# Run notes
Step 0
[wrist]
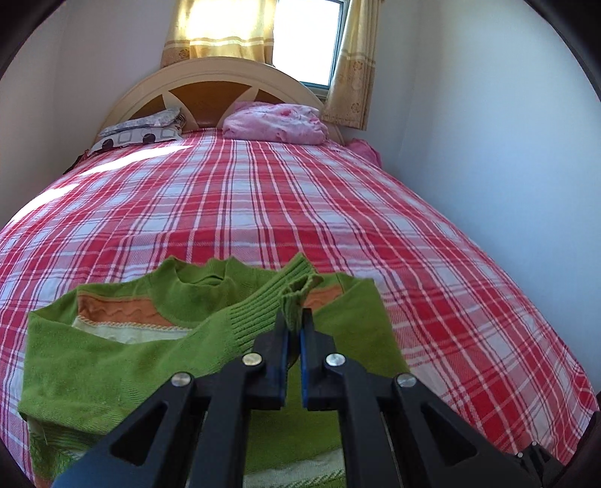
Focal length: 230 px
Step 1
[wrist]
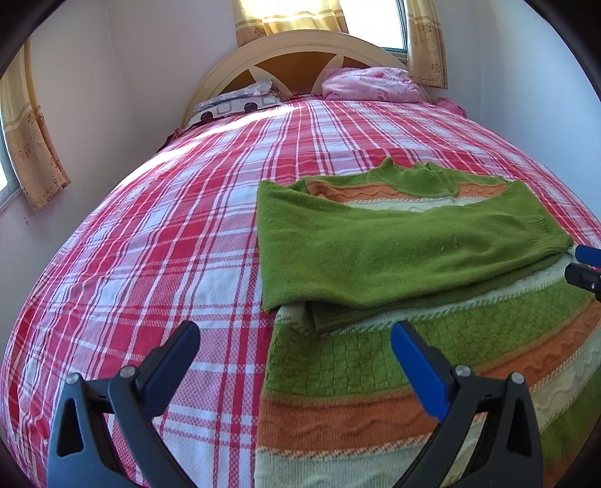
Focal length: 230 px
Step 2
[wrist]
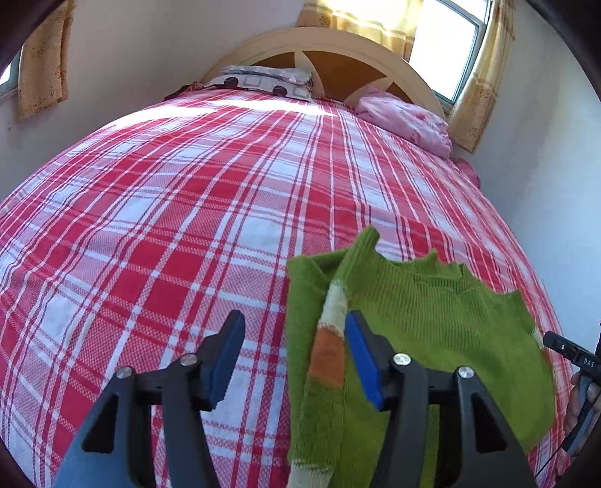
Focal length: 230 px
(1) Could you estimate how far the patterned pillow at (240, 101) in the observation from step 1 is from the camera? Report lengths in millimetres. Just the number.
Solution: 1112
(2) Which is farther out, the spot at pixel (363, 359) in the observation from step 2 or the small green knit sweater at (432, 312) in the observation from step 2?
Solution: small green knit sweater at (432, 312) in the observation from step 2
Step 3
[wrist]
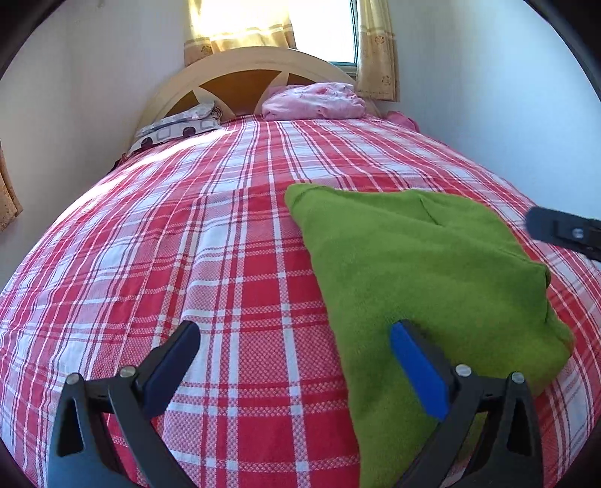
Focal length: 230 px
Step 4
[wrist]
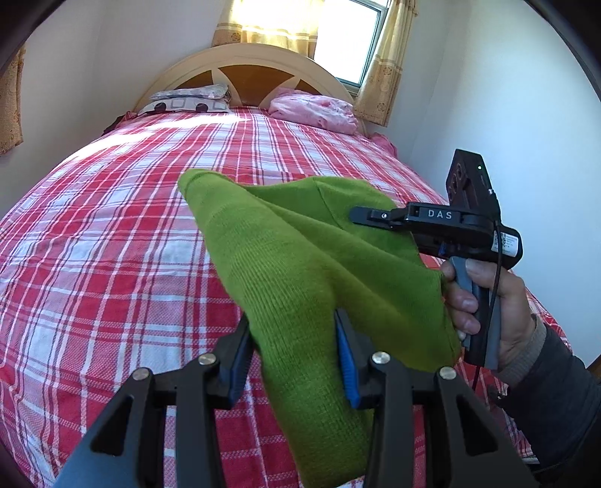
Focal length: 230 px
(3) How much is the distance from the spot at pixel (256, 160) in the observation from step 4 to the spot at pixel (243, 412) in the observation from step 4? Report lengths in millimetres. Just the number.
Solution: 568
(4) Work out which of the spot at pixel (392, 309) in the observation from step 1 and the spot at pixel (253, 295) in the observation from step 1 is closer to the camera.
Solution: spot at pixel (392, 309) in the observation from step 1
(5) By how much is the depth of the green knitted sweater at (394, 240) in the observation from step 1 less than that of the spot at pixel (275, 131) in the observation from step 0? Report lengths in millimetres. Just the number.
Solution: 862
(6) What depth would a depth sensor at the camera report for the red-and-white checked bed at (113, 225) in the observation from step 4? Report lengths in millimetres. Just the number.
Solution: 281
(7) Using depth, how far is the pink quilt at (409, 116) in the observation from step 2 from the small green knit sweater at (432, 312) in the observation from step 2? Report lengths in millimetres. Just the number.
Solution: 1190
